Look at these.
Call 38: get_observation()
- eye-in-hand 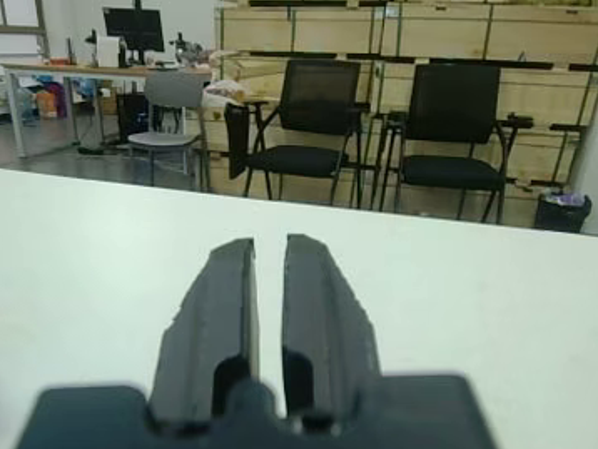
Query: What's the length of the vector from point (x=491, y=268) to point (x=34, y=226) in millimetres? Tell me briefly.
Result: Around 555 mm.
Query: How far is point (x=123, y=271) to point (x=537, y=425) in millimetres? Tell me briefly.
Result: approx 392 mm
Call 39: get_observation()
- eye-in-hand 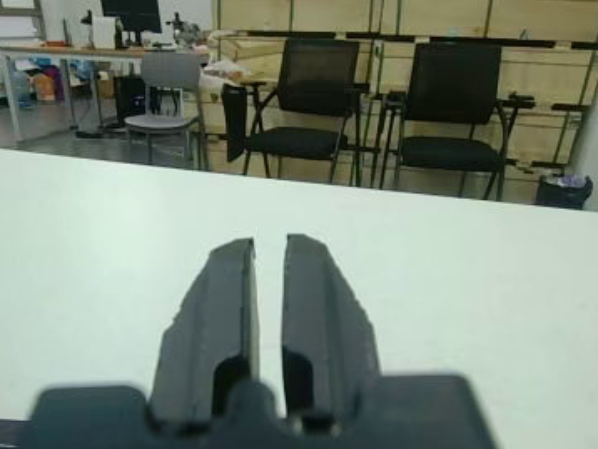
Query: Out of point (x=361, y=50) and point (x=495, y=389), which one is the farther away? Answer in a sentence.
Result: That would be point (x=361, y=50).
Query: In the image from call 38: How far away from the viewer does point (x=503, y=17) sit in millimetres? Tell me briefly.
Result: Around 2854 mm.
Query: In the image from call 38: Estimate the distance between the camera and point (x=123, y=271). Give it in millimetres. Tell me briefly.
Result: About 503 mm from the camera.
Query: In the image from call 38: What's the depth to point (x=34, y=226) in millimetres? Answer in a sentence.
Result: I'd estimate 610 mm.
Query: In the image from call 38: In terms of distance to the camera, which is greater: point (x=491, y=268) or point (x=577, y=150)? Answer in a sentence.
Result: That would be point (x=577, y=150).
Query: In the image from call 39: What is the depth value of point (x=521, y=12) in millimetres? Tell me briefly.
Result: 2813 mm.
